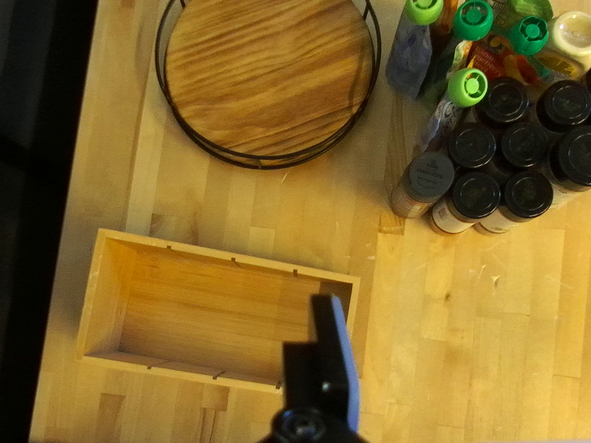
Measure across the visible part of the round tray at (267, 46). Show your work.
True size ≈ 24.7 cm
Edge pixels: (155, 66), (379, 66)
Apparent size = 379 - 155 = 224 px
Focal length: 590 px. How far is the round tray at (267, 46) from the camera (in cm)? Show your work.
Depth = focal length · true size / apparent size = 590 · 24.7 / 224 = 65.1 cm
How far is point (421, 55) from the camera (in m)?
0.560
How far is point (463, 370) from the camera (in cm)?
62.1
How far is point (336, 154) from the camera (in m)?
0.652
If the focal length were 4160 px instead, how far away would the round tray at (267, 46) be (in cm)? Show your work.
Depth = focal length · true size / apparent size = 4160 · 24.7 / 224 = 458.7 cm
